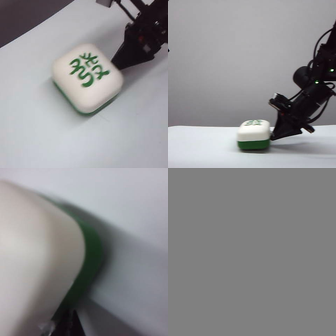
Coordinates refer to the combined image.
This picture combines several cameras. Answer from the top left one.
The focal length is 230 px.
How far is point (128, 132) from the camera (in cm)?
38.5
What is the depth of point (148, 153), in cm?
37.3
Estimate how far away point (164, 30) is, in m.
0.319
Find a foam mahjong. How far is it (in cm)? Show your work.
Position in the image: (87, 78)
Edges: (64, 96), (109, 60)
Span in the image = √((109 − 64)² + (96 − 60)²) = 58 px
Physical span ≈ 9.2 cm
Depth = focal length × physical span ÷ span in the image = 230 × 9.2 ÷ 58 = 36.5 cm
